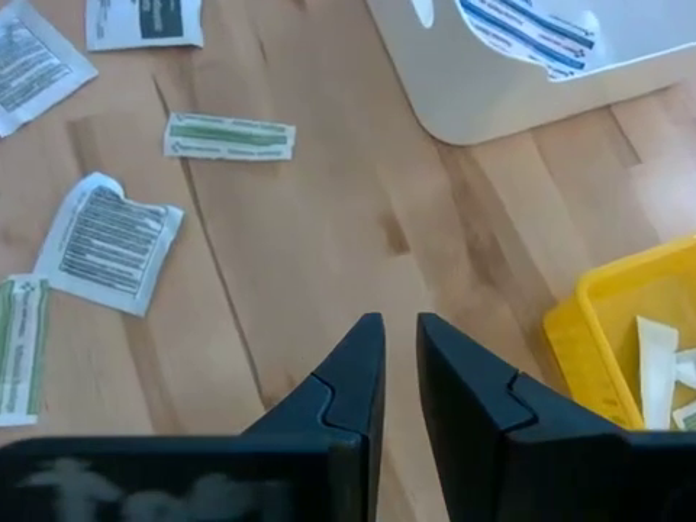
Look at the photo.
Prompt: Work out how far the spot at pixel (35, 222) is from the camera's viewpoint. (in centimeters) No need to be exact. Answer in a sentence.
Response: In this image, the depth of the spot at pixel (35, 222) is roughly 21 centimeters.

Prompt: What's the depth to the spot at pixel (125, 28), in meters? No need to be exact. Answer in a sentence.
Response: In this image, the depth of the spot at pixel (125, 28) is roughly 0.23 meters.

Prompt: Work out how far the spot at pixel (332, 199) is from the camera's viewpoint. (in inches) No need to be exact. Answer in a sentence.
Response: Relative to the camera, the spot at pixel (332, 199) sits at a depth of 9 inches.

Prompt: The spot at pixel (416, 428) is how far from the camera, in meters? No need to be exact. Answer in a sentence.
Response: The spot at pixel (416, 428) is at a depth of 0.21 meters.

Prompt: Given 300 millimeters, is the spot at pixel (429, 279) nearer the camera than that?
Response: yes

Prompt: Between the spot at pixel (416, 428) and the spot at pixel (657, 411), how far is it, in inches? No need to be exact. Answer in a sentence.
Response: The estimated distance from the spot at pixel (416, 428) to the spot at pixel (657, 411) is 4 inches.

